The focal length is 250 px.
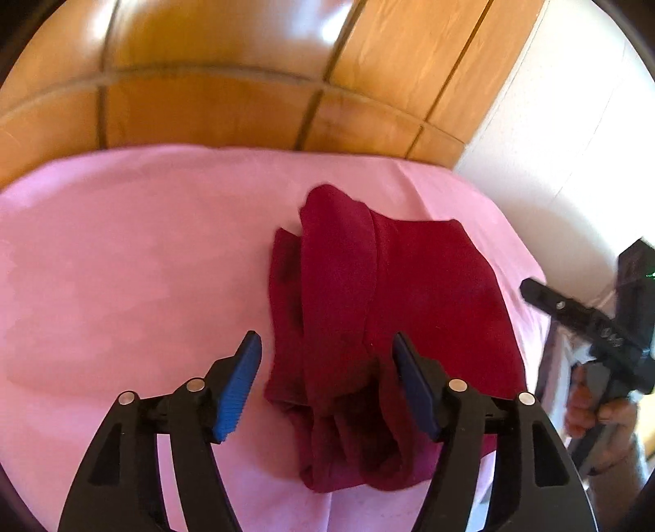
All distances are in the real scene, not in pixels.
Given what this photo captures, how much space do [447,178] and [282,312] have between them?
707 millimetres

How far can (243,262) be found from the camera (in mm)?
212

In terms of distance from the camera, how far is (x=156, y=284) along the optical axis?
167 mm

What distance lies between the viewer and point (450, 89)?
0.51 m

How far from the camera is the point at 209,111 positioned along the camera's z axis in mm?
316

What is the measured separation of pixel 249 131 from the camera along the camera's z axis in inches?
15.41

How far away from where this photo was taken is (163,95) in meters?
0.24

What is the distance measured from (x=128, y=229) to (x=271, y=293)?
0.16m

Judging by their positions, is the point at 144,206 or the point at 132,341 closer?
the point at 132,341

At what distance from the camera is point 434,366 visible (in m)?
0.08

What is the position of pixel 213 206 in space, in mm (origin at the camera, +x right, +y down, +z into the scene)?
(-124, -71, 245)

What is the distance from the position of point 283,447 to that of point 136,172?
14.11 inches

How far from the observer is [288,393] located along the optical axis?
13.5 cm

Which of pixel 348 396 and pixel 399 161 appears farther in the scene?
pixel 399 161

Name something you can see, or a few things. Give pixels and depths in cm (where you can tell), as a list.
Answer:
- dark red garment (393, 311)
- white wall (565, 135)
- pink sheet (123, 266): 16.2 cm

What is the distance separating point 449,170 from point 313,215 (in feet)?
2.59

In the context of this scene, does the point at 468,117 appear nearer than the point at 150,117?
No

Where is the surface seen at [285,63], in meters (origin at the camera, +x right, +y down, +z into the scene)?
(-0.072, -0.352, 0.311)
